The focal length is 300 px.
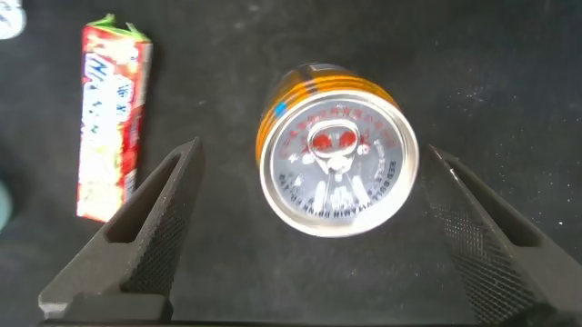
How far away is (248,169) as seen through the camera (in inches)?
7.91

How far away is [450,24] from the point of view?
0.17 metres

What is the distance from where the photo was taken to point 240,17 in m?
0.17

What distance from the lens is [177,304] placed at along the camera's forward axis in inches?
9.75

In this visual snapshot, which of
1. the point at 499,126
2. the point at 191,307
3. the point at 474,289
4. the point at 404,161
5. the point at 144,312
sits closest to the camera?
the point at 144,312

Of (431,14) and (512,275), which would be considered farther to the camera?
(431,14)

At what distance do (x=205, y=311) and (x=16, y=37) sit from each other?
23.1cm

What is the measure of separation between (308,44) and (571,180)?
0.20m

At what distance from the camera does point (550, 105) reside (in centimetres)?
18.2

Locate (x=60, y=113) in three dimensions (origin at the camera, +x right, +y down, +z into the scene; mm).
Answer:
(-148, -34, 189)

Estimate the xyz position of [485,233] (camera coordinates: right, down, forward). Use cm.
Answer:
(5.5, 1.9, 8.1)

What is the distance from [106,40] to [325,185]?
0.459ft

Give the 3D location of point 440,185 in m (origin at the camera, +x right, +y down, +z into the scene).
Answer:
(0.056, 0.007, 0.108)

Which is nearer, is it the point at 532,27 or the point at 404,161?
the point at 404,161

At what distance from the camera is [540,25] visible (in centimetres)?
16.5

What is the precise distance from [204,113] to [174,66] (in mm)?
32

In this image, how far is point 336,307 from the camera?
9.69 inches

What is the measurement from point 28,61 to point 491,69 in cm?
27.8

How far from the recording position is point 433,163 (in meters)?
0.12

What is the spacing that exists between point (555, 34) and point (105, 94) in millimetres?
258

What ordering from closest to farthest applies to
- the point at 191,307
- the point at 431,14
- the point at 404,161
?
the point at 404,161
the point at 431,14
the point at 191,307

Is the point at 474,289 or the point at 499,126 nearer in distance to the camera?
the point at 474,289

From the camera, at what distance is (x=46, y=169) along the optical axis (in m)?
0.20
